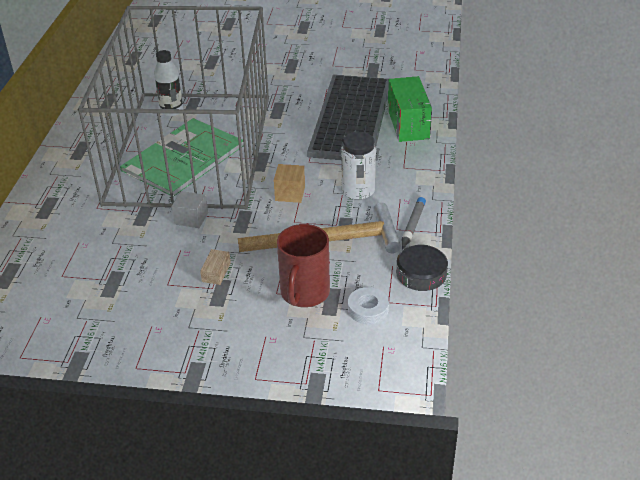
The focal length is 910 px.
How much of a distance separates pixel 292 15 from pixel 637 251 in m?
1.123

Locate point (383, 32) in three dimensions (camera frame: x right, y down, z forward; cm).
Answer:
(15.2, -49.8, 217.6)

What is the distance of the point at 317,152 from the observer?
1.783 m

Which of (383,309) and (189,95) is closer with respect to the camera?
(383,309)

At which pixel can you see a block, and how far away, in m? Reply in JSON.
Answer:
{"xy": [289, 183], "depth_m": 1.660}

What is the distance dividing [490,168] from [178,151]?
1258mm

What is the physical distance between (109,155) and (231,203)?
258 mm

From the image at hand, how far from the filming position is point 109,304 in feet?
4.903

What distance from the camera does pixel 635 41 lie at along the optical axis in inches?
131.46

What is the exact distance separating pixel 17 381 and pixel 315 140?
836mm

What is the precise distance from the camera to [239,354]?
140.4 centimetres

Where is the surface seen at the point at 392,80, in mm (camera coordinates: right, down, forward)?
(149, -328, 1864)

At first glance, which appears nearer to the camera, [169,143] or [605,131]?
[169,143]

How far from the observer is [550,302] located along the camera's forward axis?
7.637 ft

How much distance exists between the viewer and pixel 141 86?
1.961 meters

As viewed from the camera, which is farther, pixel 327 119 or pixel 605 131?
pixel 605 131

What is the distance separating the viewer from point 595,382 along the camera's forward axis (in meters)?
2.125

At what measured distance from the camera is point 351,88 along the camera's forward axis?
6.413 feet
